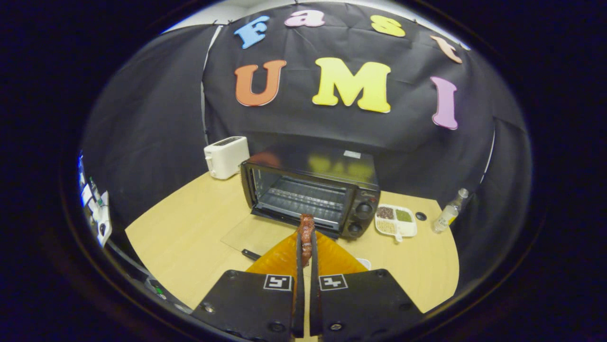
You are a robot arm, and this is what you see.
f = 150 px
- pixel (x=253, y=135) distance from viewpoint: 78.9 centimetres
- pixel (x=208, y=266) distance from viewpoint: 24.6 centimetres
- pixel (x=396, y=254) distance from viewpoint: 31.2 centimetres
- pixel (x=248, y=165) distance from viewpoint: 36.5 centimetres
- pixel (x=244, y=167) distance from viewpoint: 36.7 centimetres
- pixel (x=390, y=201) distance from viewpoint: 54.3 centimetres
